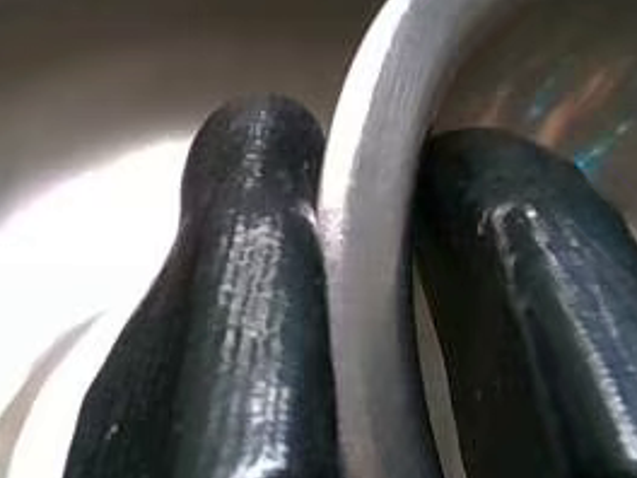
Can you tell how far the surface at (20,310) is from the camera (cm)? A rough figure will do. It's about 14 centimetres away.
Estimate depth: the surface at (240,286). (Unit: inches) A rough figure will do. 3 inches or so.
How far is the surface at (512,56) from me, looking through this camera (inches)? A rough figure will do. 5 inches or so.
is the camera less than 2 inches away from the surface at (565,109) No.
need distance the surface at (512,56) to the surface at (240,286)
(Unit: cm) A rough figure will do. Estimated: 7 centimetres.
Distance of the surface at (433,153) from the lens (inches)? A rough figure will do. Depth: 4 inches.
